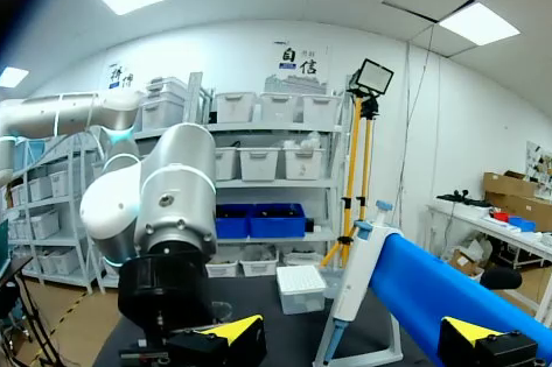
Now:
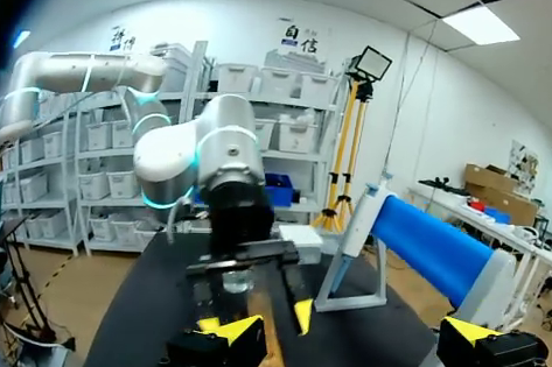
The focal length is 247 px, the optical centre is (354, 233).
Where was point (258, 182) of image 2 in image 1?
[204, 237]
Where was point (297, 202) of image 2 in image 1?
[311, 231]
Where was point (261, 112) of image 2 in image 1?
[265, 140]
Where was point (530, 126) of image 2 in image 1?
[542, 124]
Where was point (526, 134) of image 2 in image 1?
[540, 133]
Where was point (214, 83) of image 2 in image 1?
[213, 114]
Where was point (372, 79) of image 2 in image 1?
[376, 94]
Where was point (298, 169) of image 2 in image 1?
[310, 196]
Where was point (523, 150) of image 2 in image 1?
[538, 151]
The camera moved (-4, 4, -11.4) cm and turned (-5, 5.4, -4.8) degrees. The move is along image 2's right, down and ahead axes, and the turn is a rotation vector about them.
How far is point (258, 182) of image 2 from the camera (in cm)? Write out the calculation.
Match in image 1: (204, 237)
Lens distortion: too large to triangulate
Depth ≈ 31.0 cm
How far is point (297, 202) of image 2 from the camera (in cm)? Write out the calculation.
Match in image 1: (311, 231)
Lens distortion: small
Corrected for the turn = (311, 231) rotated by (5, -5.4, 4.8) degrees = (288, 204)
Parallax in x = 288 - 297 = -9 px, too small to triangulate
Depth ≈ 200.8 cm
